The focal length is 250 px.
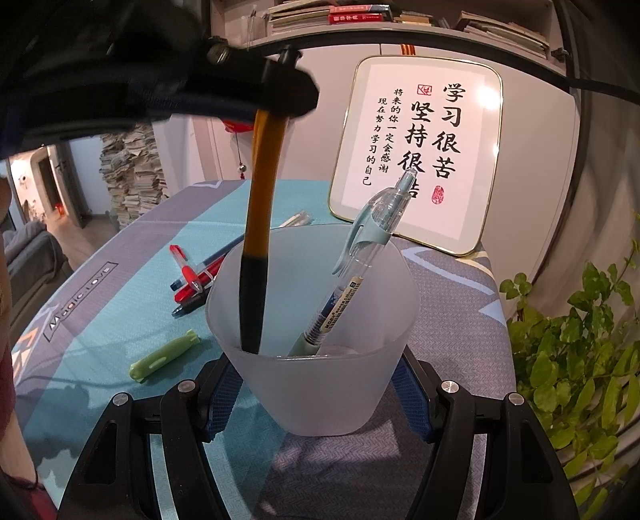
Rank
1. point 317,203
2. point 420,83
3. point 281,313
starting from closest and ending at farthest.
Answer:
point 281,313 < point 420,83 < point 317,203

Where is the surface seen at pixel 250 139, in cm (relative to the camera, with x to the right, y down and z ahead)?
(-19.6, -38.8, 62.4)

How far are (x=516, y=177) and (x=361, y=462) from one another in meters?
0.661

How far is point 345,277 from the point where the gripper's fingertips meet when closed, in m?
0.049

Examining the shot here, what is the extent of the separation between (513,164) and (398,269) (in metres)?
0.600

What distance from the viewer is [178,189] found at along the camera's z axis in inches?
30.14

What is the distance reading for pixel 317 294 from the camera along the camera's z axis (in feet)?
0.417

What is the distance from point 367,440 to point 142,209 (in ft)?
4.824

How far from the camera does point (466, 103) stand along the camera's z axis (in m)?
0.188

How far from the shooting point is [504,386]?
4.82 inches

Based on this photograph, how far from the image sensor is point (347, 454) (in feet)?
0.356

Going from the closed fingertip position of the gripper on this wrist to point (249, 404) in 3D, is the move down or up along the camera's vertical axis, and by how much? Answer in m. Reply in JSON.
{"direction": "down", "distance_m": 0.045}

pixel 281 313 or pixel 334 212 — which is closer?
pixel 281 313

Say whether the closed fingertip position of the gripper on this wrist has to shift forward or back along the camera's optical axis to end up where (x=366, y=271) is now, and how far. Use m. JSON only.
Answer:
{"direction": "back", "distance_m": 0.034}

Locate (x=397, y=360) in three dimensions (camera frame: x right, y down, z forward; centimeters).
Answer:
(2.7, 2.9, 7.7)

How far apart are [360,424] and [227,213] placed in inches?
13.20

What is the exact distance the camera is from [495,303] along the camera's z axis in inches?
7.11

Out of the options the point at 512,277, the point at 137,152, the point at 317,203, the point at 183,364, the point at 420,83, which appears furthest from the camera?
the point at 137,152

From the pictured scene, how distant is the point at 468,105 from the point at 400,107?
0.270ft

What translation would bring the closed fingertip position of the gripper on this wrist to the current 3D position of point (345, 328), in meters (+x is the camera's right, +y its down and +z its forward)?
(0.015, -0.003, 0.019)

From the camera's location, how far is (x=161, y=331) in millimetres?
183

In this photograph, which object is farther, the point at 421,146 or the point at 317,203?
the point at 317,203

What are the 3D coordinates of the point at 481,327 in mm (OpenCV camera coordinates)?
(132, 43, 165)

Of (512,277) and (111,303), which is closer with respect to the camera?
(111,303)

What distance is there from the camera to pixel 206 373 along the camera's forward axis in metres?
0.082

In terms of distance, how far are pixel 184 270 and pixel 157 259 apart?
3.64 inches

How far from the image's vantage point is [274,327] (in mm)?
132
